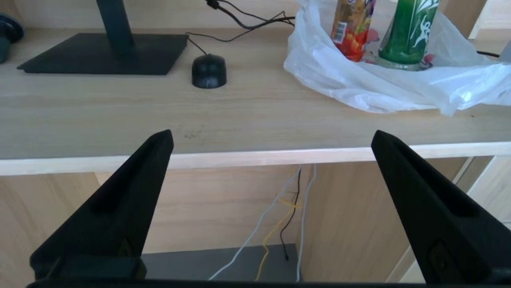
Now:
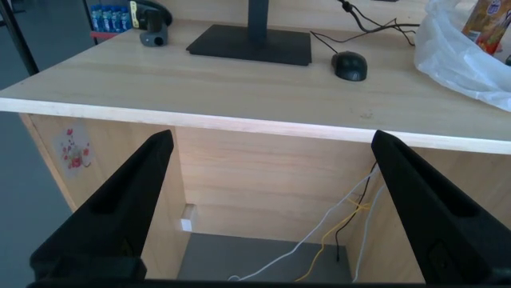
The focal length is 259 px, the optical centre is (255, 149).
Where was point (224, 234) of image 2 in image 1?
[168, 249]
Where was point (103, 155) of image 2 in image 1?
out of view
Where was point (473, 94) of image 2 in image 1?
[328, 93]
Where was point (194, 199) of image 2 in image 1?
hidden
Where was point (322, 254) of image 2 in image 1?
[268, 255]
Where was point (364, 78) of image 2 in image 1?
[223, 84]
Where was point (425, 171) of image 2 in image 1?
on the gripper
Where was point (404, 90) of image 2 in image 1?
[259, 94]
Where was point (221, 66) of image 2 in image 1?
[52, 87]
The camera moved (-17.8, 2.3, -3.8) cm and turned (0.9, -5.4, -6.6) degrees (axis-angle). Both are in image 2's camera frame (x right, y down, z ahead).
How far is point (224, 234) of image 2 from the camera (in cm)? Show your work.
Match in image 1: (168, 249)
Lens distortion: small
With the camera's turn undone = (168, 249) rotated by (-0.9, 5.4, 6.6) degrees = (183, 242)
Disparity in x = 183 − 224 = -41 px
Pixels from centre = 183 − 255 = -72 px
Depth = (focal length × move right − pixels from centre × move ahead) ÷ disparity = (259 × (-17.8) − (-72) × (-3.8)) ÷ (-41) = (-4610.2 − 273.6) ÷ (-41) = -4883.8 ÷ (-41) = 119.1 cm
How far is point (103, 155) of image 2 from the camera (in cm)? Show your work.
Match in image 1: out of view, so can't triangulate
Depth ≈ 49.0 cm
